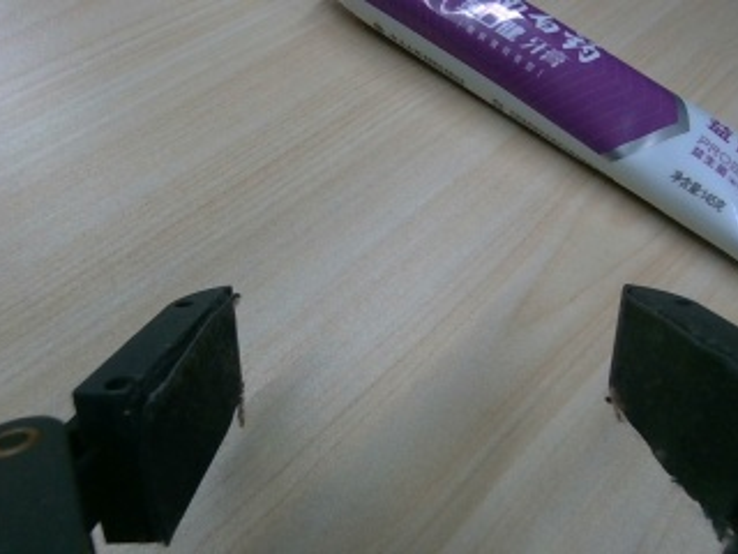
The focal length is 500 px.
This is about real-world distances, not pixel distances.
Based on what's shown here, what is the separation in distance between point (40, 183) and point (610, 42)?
8.04 inches

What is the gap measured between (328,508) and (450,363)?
0.044m

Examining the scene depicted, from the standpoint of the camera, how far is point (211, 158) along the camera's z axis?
0.152 metres

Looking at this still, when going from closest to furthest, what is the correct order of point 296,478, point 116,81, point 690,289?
1. point 296,478
2. point 690,289
3. point 116,81

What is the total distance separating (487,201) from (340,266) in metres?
0.050

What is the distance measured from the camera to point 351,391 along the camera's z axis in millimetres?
121

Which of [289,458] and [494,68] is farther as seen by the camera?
[494,68]

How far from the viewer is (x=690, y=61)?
0.626ft

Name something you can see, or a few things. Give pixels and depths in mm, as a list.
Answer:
- tube (612, 105): 145 mm

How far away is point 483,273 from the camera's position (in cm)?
13.9

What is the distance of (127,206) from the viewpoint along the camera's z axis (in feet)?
0.464

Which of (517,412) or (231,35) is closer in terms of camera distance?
(517,412)

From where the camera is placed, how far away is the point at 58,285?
129mm

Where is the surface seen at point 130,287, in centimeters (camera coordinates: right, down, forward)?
(-6.1, 0.3, 13.0)

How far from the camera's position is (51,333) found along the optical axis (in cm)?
12.3

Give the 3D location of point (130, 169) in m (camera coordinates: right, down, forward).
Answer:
(-0.069, -0.031, 0.147)

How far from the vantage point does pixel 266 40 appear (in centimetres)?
17.9

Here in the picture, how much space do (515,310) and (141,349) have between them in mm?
95
